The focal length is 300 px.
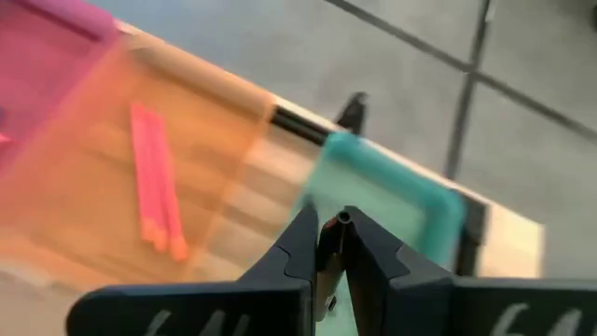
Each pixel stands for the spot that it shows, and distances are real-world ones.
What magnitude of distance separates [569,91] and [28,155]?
261.3cm

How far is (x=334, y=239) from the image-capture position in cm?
9.9

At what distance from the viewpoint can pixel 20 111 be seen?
1.147ft

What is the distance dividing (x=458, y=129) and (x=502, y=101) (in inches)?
16.03

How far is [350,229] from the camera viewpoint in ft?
0.30

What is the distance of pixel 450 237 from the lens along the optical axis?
1.249ft

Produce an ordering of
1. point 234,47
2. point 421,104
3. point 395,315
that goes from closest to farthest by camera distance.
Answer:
point 395,315
point 234,47
point 421,104

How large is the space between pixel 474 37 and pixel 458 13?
0.20 meters

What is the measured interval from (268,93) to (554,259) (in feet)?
5.85

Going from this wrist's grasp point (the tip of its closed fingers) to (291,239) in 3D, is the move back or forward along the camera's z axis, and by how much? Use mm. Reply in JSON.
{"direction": "back", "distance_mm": 31}

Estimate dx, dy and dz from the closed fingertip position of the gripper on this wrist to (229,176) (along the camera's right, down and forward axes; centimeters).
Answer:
(-10.5, -0.9, 27.1)

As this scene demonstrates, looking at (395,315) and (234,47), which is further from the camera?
(234,47)

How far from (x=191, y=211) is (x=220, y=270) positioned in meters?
0.08

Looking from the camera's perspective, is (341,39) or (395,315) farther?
(341,39)

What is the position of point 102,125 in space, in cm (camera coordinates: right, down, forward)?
(-24.5, -5.3, 36.3)

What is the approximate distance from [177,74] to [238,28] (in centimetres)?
124.9

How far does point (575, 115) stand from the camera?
1.86 metres

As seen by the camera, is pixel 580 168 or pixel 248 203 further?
pixel 580 168

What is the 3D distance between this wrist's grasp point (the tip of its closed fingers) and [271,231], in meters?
0.27

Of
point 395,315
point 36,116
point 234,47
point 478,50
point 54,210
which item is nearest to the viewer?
point 395,315

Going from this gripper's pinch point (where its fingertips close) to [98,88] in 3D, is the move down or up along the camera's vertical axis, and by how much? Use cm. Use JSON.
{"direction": "up", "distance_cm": 10.8}

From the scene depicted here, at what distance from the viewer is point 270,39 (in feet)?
4.96

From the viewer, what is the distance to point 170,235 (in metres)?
0.34

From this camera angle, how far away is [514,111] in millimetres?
1760

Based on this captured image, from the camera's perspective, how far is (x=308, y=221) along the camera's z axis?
9.1 centimetres

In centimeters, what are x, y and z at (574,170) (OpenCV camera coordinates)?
(154.2, 0.6, 170.6)

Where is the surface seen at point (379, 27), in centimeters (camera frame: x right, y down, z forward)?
(43.3, -81.6, 173.1)
